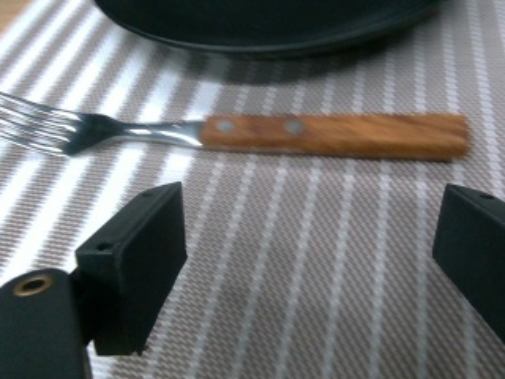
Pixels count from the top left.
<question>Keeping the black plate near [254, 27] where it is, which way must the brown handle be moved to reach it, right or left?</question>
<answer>Left</answer>
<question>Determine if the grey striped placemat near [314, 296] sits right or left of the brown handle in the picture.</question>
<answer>Left</answer>
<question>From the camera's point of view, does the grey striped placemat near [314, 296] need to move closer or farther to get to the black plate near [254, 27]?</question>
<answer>Farther</answer>
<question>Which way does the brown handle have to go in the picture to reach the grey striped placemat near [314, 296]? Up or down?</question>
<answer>Down</answer>
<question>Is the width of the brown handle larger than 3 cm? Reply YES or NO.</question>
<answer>NO</answer>
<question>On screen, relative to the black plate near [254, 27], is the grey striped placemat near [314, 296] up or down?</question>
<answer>Down</answer>
